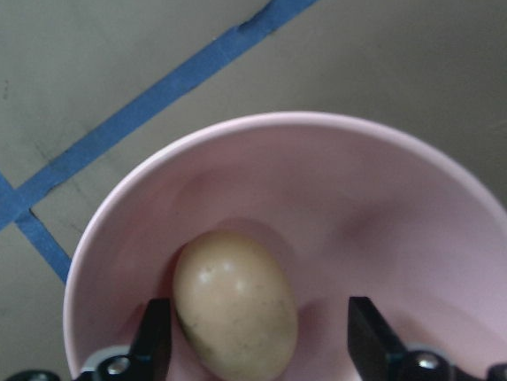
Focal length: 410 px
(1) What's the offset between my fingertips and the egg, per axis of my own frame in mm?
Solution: left by 10, then up by 19, then back by 22
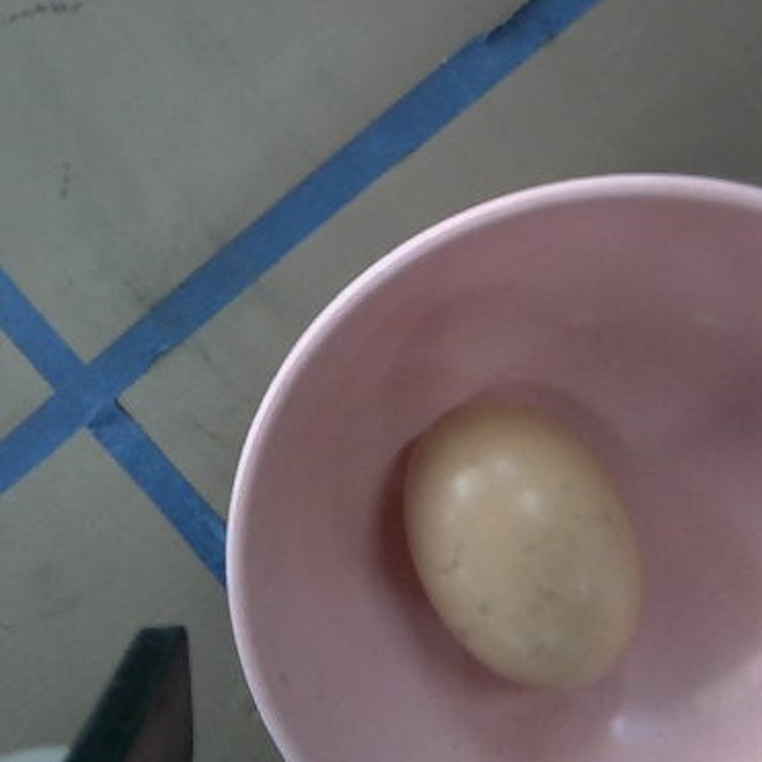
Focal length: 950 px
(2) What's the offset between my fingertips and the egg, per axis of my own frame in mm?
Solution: right by 9, then up by 16, then forward by 18
